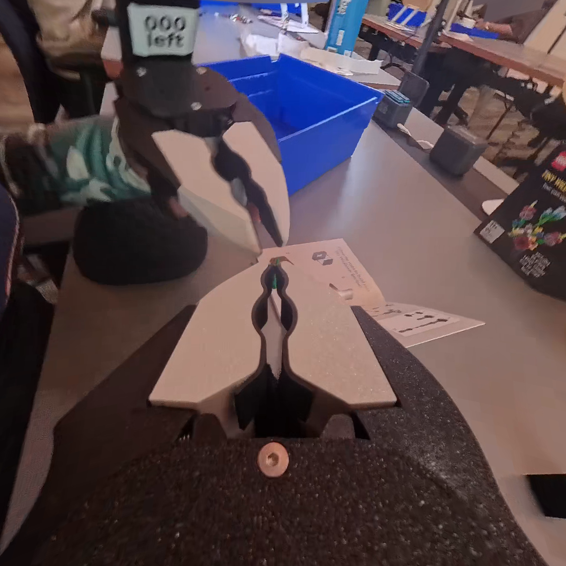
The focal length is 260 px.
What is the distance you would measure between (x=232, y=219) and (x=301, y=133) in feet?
0.629

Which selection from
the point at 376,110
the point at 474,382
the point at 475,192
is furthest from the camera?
the point at 376,110

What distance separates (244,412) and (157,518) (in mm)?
32

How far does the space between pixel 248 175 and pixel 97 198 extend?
0.624 ft

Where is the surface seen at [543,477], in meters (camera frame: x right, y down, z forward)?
(0.189, 0.142, 0.194)

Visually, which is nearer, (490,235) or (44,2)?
(490,235)

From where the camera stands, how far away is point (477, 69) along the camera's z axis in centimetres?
162.2

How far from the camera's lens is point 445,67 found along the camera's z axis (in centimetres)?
173.3

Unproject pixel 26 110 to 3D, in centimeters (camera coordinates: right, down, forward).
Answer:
(-181.6, -122.2, 177.8)

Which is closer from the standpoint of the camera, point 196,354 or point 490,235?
point 196,354

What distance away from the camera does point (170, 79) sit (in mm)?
166

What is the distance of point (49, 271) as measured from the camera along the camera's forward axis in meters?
0.344

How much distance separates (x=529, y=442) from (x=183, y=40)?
0.400 m

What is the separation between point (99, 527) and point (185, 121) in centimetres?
19.0

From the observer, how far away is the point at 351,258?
31.8 centimetres

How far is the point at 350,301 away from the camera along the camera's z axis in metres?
0.275

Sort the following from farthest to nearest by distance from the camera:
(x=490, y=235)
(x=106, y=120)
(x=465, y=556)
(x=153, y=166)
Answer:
(x=490, y=235)
(x=106, y=120)
(x=153, y=166)
(x=465, y=556)

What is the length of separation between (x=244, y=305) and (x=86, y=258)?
0.225m

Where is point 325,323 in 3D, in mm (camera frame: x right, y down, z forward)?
(14, 14, 89)

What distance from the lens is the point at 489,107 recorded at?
11.836 ft

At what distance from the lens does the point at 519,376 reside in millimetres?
259

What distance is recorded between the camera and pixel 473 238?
38.9 centimetres

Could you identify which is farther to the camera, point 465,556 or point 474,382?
point 474,382
